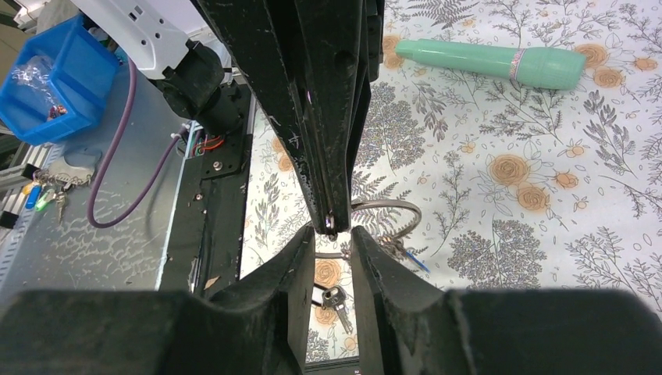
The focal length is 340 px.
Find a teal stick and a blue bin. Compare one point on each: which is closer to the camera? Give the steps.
Teal stick: pixel (500, 62), depth ≈ 40.4 cm
Blue bin: pixel (47, 85), depth ≈ 66.2 cm
Compare the depths: 40.4 < 66.2
Closer: teal stick
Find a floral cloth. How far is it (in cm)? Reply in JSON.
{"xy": [507, 234], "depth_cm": 34.3}
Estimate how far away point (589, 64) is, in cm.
39.8
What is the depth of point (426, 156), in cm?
41.4
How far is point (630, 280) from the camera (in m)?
0.293
